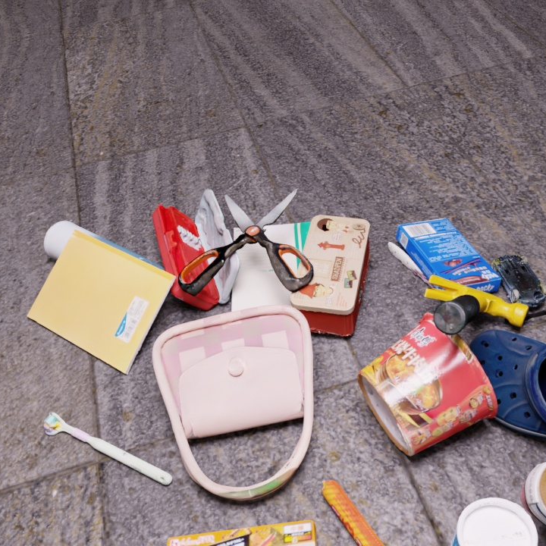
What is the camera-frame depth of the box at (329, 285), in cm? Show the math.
Edge pixels: (343, 216), (317, 333)
Real span parallel to the image plane ~ 16.5 cm
Apparent span = sqrt((343 - 317)**2 + (333 - 216)**2) = 120 px
Focal length ~ 700 px
Depth = focal length * real span / apparent span = 700 * 16.5 / 120 = 96.2 cm
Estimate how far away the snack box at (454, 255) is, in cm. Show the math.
Edge pixels: (425, 220), (493, 293)
Real span parallel to the image plane ~ 14.2 cm
Apparent span = sqrt((493 - 425)**2 + (293 - 220)**2) = 100 px
Depth = focal length * real span / apparent span = 700 * 14.2 / 100 = 99.4 cm
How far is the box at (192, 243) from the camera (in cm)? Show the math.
Edge pixels: (173, 206), (205, 310)
Real span parallel to the image plane ~ 15.9 cm
Apparent span = sqrt((205 - 173)**2 + (310 - 206)**2) = 109 px
Depth = focal length * real span / apparent span = 700 * 15.9 / 109 = 102.1 cm
